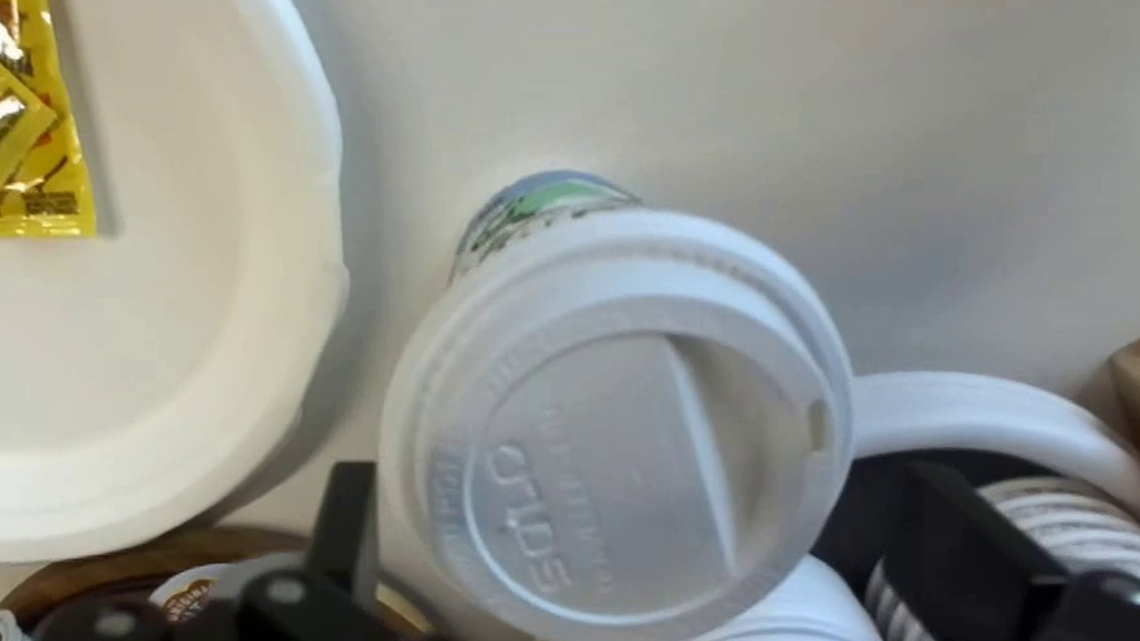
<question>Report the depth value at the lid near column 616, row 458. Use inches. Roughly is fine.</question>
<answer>7 inches or so.</answer>
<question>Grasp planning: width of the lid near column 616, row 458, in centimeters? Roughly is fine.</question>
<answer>roughly 8 centimeters</answer>
